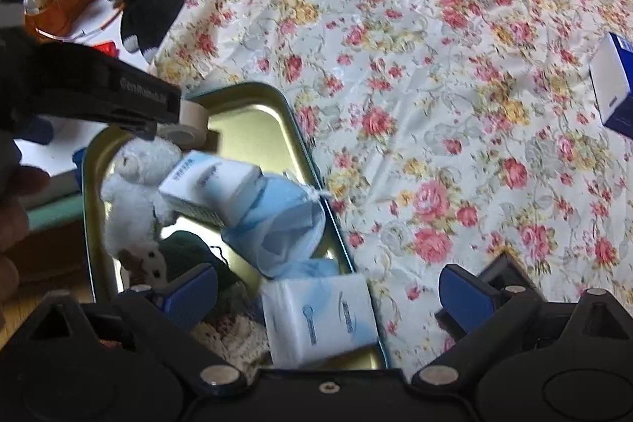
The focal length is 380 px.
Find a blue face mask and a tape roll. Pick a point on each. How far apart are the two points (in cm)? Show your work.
Blue face mask: pixel (281, 230), depth ≈ 25.3 cm
Tape roll: pixel (189, 133), depth ≈ 29.7 cm
Difference in the image plane ≈ 11.2 cm
Depth difference = 29.7 - 25.3 = 4.4 cm
Total distance = sqrt(difference in the image plane^2 + depth difference^2) = sqrt(11.2^2 + 4.4^2) = 12.0 cm
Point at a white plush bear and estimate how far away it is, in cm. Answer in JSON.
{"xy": [142, 164], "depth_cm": 26.9}
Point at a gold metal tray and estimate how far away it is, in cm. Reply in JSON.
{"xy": [250, 126], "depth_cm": 33.3}
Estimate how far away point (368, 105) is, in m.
0.282
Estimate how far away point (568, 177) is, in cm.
25.4
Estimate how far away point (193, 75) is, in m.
0.315
